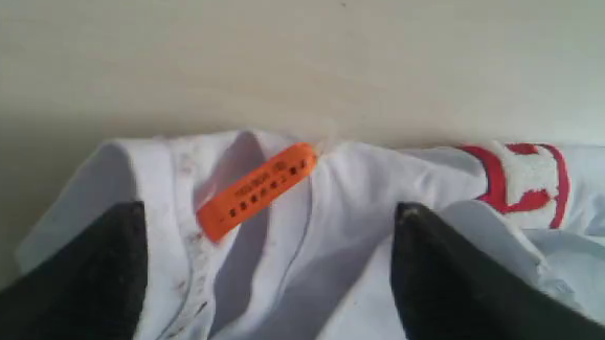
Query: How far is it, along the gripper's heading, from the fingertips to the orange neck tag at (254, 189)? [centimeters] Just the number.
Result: 7.4
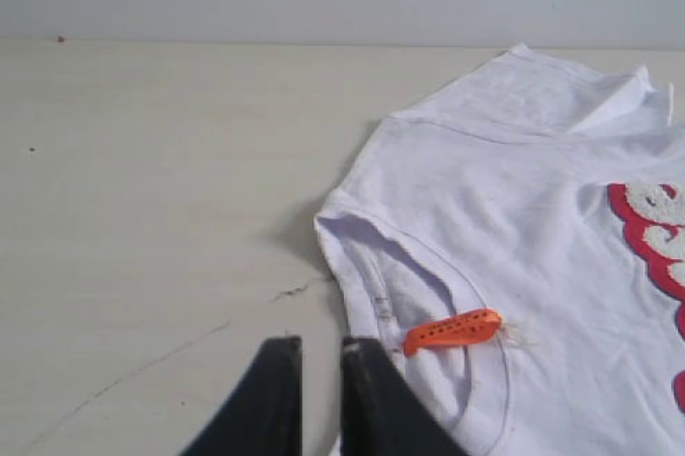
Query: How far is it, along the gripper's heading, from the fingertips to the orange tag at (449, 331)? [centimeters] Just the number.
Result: 20.0
